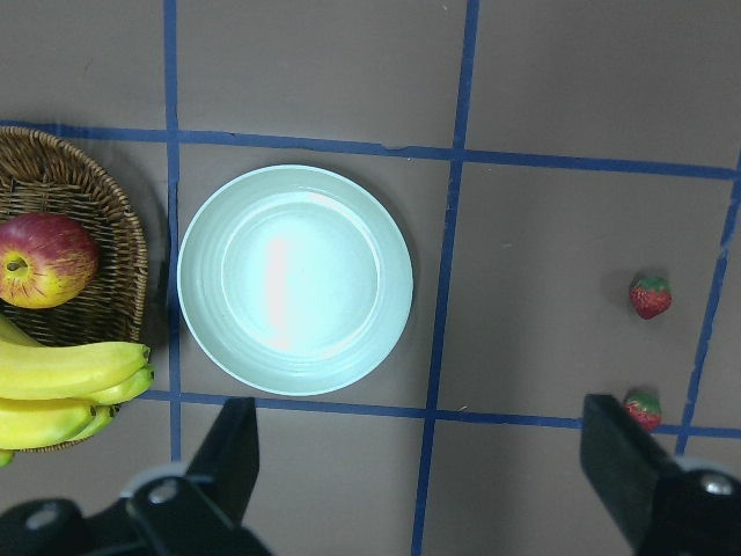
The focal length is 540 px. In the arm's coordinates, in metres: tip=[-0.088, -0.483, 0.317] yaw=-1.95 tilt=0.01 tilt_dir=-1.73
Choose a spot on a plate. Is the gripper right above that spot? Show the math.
Plate: pixel (294, 265)
Spot straight below the gripper: (399, 250)
Gap right in the picture ≈ -0.090 m
Gap up in the picture ≈ -0.014 m
Picture right, in the arm's axes = (cos(yaw), sin(yaw)) = (cos(-1.95), sin(-1.95)) = (-0.370, -0.929)
Picture up, in the arm's axes = (-sin(yaw), cos(yaw)) = (0.929, -0.370)
Move = gap right × picture right + gap up × picture up = -0.090 × (-0.370, -0.929) + (-0.014) × (0.929, -0.370) = (0.020, 0.089) m
Goal = tip + move = (-0.088, -0.483) + (0.020, 0.089) = (-0.068, -0.394) m
Length of the move = √(0.020² + 0.089²) = 0.091 m
Lined up (within 0.02 m)? 0.091 ≥ 0.02, so no
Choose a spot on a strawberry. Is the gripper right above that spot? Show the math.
Strawberry: pixel (650, 292)
Spot straight below the gripper: (399, 250)
Gap right in the picture ≈ 0.208 m
Gap up in the picture ≈ -0.039 m
Picture right, in the arm's axes = (cos(yaw), sin(yaw)) = (cos(-1.95), sin(-1.95)) = (-0.370, -0.929)
Picture up, in the arm's axes = (-sin(yaw), cos(yaw)) = (0.929, -0.370)
Move = gap right × picture right + gap up × picture up = 0.208 × (-0.370, -0.929) + (-0.039) × (0.929, -0.370) = (-0.113, -0.179) m
Goal = tip + move = (-0.088, -0.483) + (-0.113, -0.179) = (-0.201, -0.662) m
Length of the move = √((-0.113)² + (-0.179)²) = 0.212 m
Lined up (within 0.02 m)? 0.212 ≥ 0.02, so no
